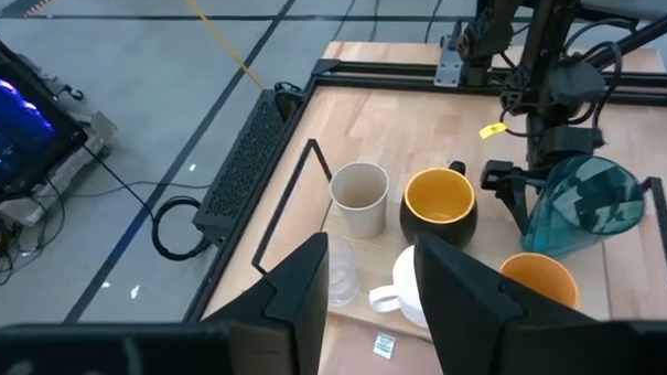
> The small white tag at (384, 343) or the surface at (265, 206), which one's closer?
the small white tag at (384, 343)
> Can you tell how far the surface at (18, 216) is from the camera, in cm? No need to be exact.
175cm
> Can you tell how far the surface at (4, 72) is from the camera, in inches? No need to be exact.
66in
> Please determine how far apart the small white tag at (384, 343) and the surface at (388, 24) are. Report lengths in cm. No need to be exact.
239cm
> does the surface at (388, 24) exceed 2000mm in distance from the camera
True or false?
true
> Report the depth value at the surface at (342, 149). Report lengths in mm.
752mm
